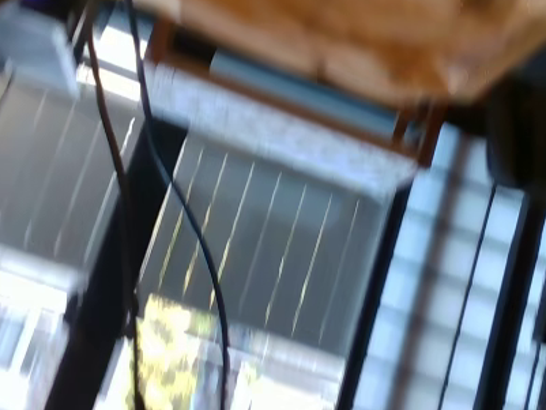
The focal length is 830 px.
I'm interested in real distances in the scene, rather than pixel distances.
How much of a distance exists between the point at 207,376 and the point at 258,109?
100.2cm

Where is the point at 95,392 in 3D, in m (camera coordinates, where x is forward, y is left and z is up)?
(2.452, 0.525, -0.557)

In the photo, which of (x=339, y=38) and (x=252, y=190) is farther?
(x=252, y=190)

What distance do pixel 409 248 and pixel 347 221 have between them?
0.234 metres

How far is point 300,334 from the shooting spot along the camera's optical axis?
283.1 centimetres

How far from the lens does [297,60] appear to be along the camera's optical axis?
2.230ft

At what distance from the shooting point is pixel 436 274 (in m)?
2.835

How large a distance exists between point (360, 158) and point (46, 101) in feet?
3.570

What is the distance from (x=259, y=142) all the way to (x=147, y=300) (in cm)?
69.4

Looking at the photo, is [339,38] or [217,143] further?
[217,143]

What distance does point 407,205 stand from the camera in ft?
9.337

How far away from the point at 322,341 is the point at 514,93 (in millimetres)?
1060

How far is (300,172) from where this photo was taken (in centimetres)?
291.1

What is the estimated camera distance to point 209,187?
2.853 metres

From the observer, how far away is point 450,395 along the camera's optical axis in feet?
9.202

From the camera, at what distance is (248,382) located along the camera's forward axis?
280.0 centimetres

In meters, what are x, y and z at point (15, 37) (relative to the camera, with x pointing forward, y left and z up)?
(1.964, 0.604, 0.392)

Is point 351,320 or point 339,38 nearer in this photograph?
point 339,38

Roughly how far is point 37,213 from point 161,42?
83.9cm

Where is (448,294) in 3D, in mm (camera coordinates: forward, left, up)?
(2831, -600, -307)

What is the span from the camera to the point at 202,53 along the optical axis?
2.446m
